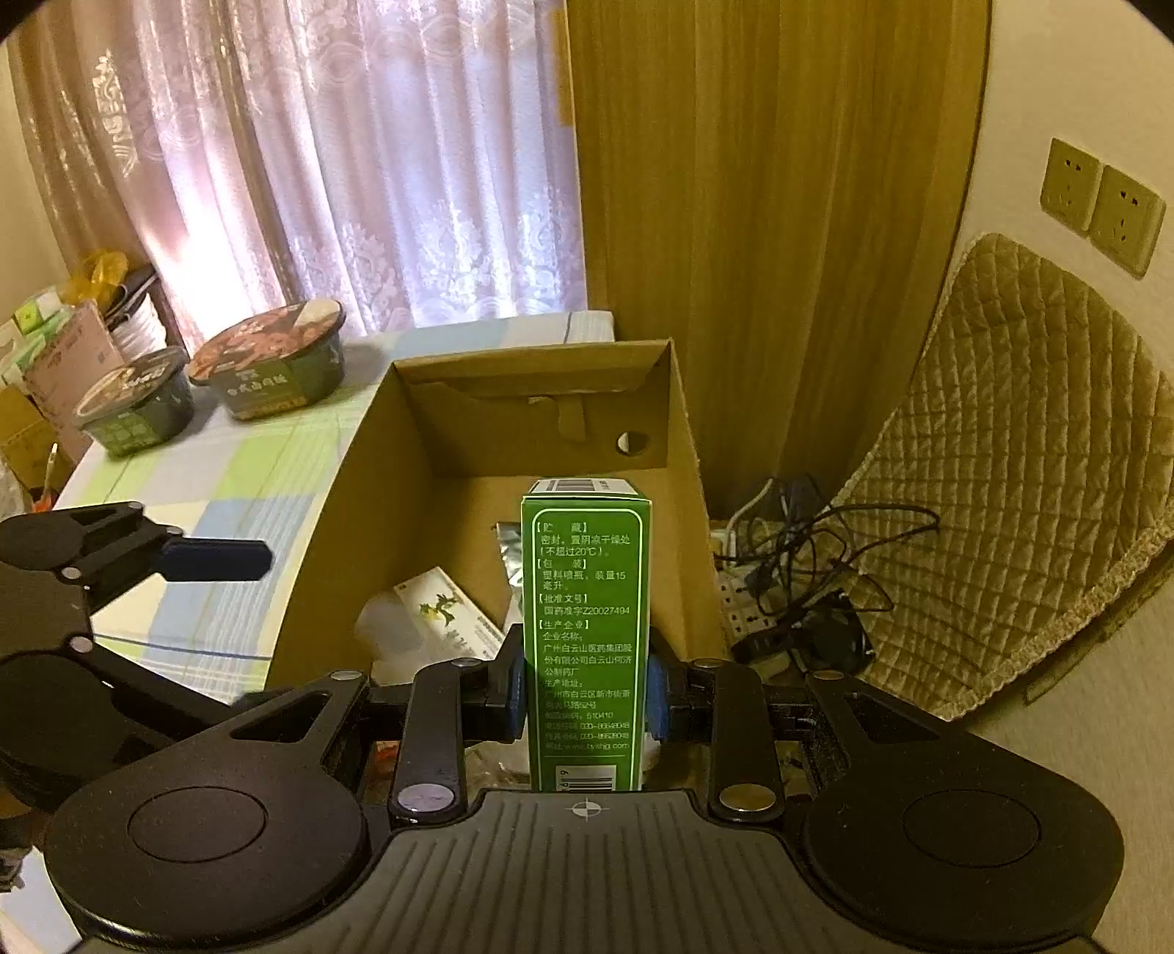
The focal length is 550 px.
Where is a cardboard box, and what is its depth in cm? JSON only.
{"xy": [585, 528], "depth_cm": 11.2}
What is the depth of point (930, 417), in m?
0.59
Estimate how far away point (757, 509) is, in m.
0.81
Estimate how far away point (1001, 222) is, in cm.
45.6
